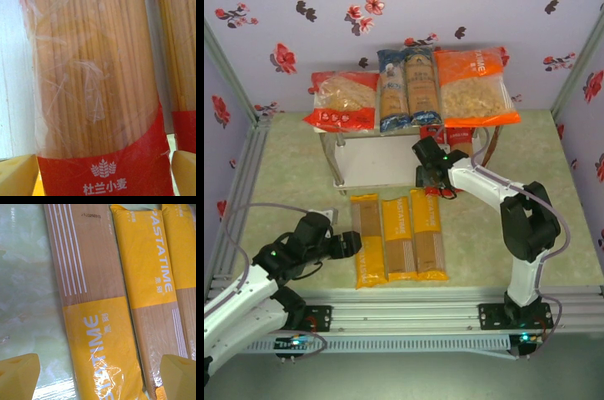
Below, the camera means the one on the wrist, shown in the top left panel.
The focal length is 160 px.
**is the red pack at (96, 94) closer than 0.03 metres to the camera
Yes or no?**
no

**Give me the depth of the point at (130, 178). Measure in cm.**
7.4 centimetres

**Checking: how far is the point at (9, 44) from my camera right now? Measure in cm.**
11.7 centimetres

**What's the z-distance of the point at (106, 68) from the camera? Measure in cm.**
7.7 centimetres

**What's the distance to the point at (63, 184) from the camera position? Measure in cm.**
7.3 centimetres

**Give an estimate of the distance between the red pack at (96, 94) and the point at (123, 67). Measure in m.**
0.019 metres

